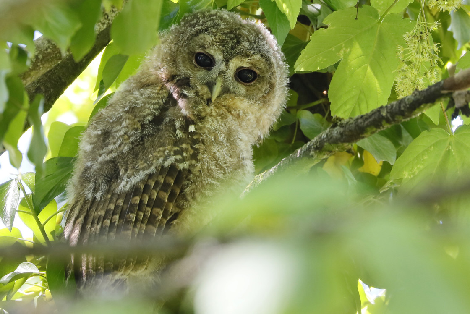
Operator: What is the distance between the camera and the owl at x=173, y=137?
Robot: 50.8 centimetres
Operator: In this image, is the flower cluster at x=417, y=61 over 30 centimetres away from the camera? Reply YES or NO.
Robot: YES
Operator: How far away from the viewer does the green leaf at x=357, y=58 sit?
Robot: 48.2 centimetres
